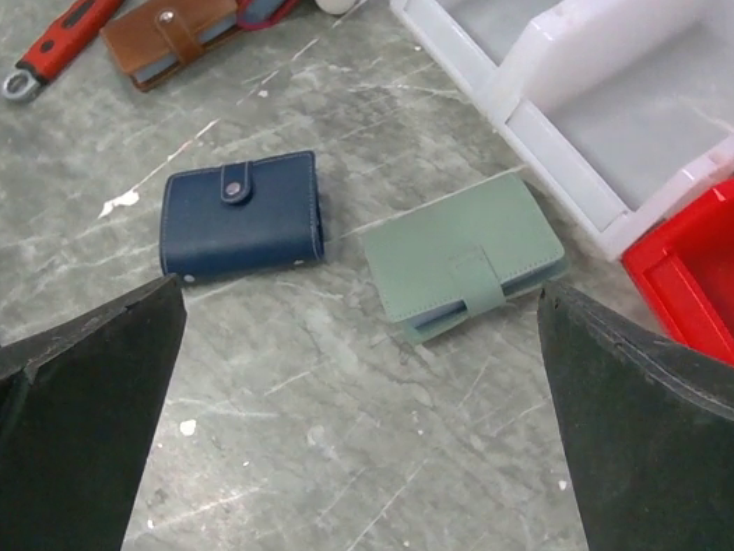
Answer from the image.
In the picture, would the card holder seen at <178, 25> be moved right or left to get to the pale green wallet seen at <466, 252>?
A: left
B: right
B
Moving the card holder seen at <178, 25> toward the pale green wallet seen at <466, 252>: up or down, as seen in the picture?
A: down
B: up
A
